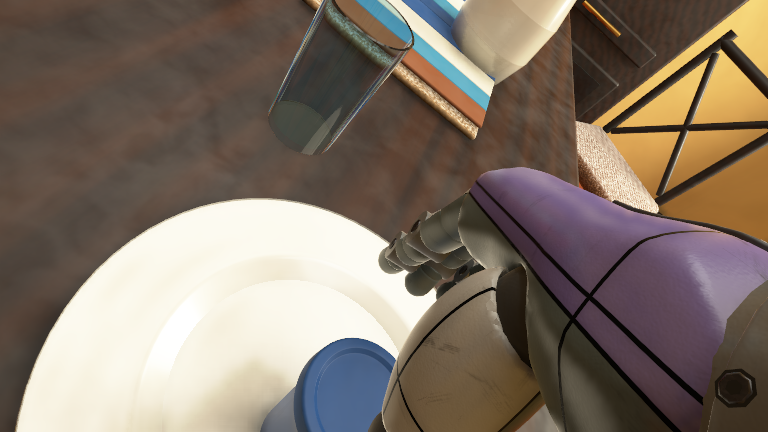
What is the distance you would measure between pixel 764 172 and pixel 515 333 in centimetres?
335.2

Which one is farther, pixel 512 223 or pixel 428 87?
pixel 428 87

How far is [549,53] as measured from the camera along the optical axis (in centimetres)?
97.2

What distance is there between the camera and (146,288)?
0.227m

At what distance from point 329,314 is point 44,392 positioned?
151 mm

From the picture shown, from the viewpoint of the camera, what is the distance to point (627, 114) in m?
1.881

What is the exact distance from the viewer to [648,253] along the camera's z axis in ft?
0.216

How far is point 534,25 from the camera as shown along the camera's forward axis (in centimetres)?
59.2

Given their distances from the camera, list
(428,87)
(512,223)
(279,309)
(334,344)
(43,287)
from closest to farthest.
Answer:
(512,223) < (334,344) < (43,287) < (279,309) < (428,87)

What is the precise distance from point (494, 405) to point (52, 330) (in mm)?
198

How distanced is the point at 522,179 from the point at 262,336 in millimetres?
195

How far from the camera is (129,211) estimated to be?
10.26 inches

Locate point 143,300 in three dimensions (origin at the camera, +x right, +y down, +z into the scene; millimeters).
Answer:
(-120, 42, 223)

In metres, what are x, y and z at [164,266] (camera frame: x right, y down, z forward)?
(-0.117, 0.027, 0.238)

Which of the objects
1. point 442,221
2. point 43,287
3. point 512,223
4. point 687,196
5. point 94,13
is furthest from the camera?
point 687,196

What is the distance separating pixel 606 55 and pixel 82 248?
82.57 inches

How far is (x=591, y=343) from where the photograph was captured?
0.063 m

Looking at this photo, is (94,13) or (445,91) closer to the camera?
(94,13)

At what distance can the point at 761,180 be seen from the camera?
263.6 cm

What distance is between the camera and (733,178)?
8.780 feet

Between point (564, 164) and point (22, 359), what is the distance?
0.659 m

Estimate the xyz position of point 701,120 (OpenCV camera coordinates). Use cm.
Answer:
(180.0, -54.1, 253.2)
